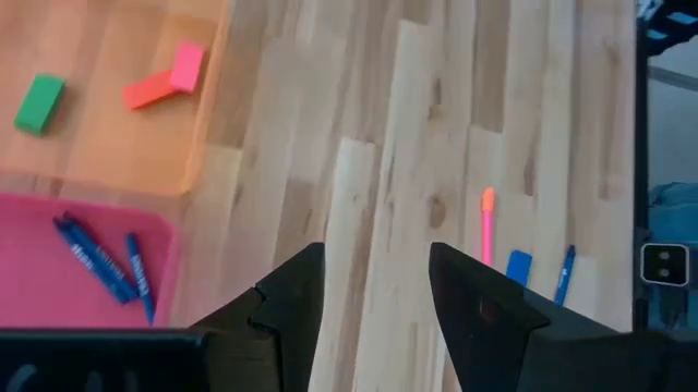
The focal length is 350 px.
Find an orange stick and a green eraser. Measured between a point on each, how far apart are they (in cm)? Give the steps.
Orange stick: pixel (148, 89), depth ≈ 30.0 cm
Green eraser: pixel (40, 103), depth ≈ 27.9 cm
Difference in the image plane ≈ 7.7 cm
Depth difference = 30.0 - 27.9 = 2.1 cm
Straight-line distance = √(difference in the image plane² + depth difference²) = √(7.7² + 2.1²) = 8.0 cm
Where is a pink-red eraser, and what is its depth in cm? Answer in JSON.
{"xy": [187, 66], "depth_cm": 30.6}
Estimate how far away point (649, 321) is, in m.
0.396
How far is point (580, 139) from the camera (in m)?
0.406
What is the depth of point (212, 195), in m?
0.310
